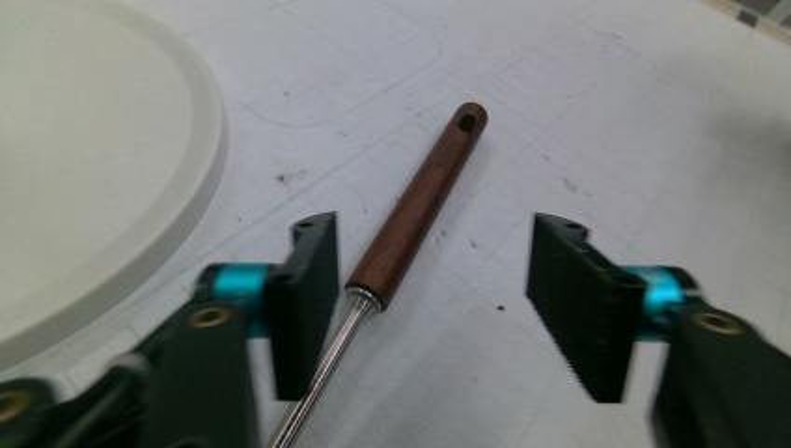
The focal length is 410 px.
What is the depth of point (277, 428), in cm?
12.4
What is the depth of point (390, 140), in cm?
20.8
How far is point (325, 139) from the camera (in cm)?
19.9
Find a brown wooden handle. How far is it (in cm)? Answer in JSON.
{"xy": [379, 271], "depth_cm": 14.9}
